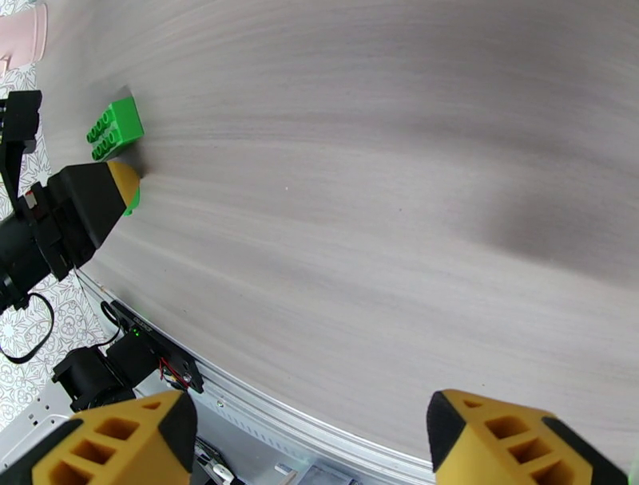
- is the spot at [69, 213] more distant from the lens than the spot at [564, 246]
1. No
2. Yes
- 2
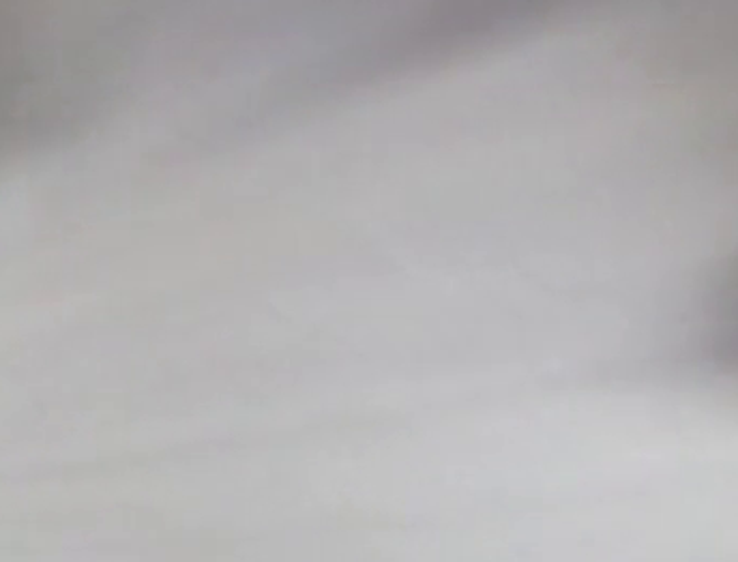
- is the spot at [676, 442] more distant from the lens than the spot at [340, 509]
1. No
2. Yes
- 1
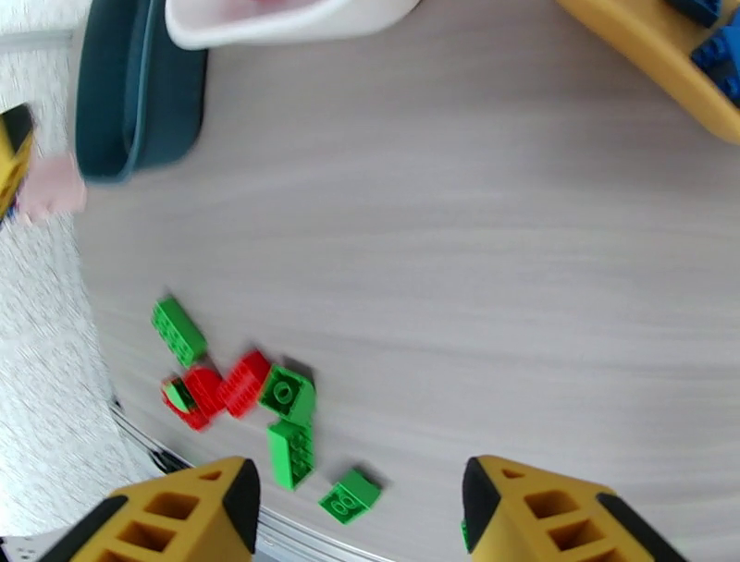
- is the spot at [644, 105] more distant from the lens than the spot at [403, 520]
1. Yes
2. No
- 2
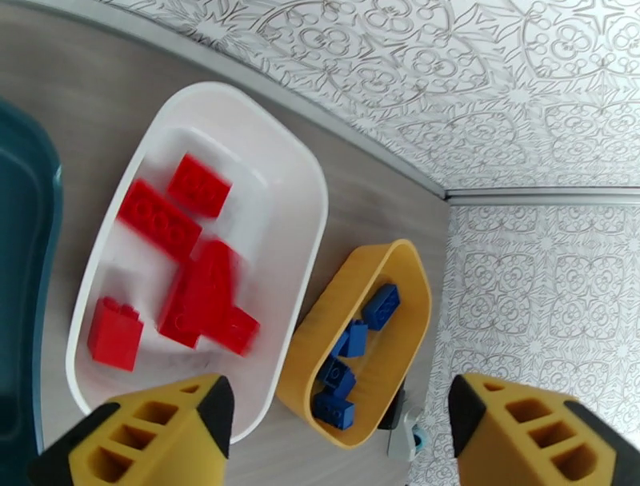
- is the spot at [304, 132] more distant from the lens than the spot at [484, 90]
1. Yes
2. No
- 1
